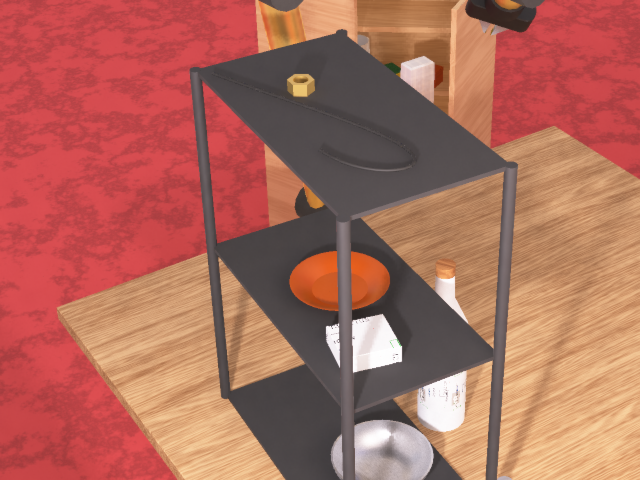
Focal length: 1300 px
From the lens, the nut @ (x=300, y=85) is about 172 cm away.
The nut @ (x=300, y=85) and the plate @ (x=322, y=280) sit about 31 cm from each other.
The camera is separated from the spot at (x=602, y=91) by 478 cm.
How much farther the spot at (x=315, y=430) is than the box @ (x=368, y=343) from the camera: 34 cm.
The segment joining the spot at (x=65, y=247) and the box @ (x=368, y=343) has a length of 248 cm.
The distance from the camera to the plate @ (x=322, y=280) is 189 cm.
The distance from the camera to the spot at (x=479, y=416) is 209 cm.
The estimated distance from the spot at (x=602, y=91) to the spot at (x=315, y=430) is 304 cm.
